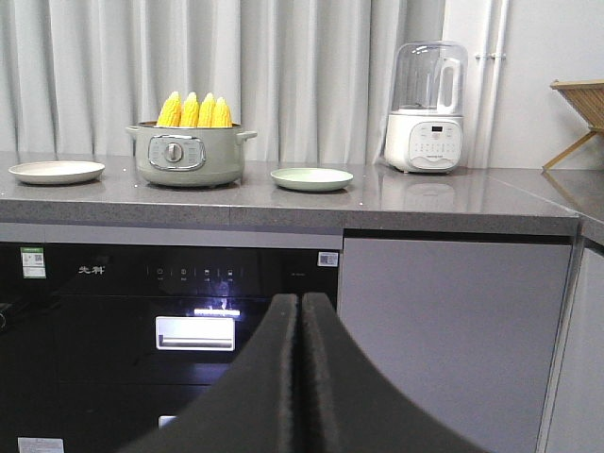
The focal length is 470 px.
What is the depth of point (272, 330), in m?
0.095
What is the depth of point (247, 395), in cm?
7.2
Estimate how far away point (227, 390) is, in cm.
7.4
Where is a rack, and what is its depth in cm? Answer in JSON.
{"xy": [583, 94], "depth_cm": 131.8}
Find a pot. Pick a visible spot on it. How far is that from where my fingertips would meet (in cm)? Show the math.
Where the fingertips would meet: at (300, 327), depth ≈ 12.0 cm
Pot: at (175, 156), depth ≈ 97.6 cm
Forward = object depth − fingertip depth = 97.6 − 12.0 = 85.6 cm
Right of the fingertips ≈ -26.2 cm
Down from the fingertips ≈ -14.6 cm
Distance = √(forward² + right² + down²) = √(85.6² + (-26.2)² + (-14.6)²) = 90.7 cm
